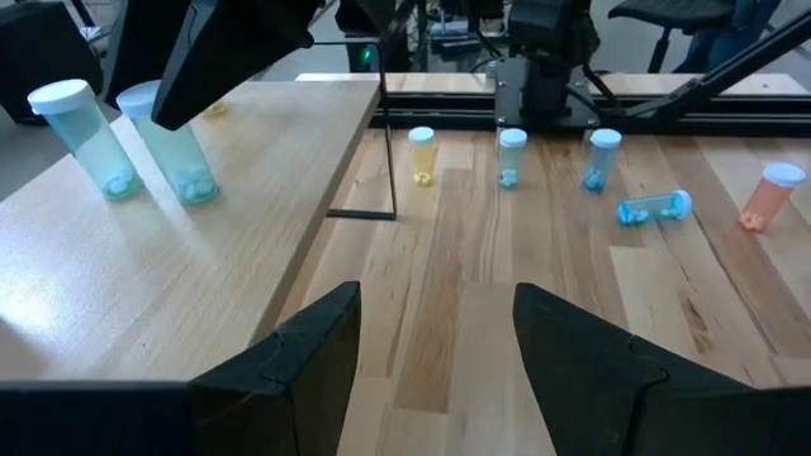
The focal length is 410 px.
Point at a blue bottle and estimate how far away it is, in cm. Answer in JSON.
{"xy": [668, 207], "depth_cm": 39.7}
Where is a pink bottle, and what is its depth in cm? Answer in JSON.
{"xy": [783, 176], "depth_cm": 34.0}
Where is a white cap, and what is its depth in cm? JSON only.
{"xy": [63, 95], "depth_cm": 19.9}
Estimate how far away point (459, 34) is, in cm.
248.8
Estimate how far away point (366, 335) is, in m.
0.326
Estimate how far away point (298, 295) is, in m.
0.361
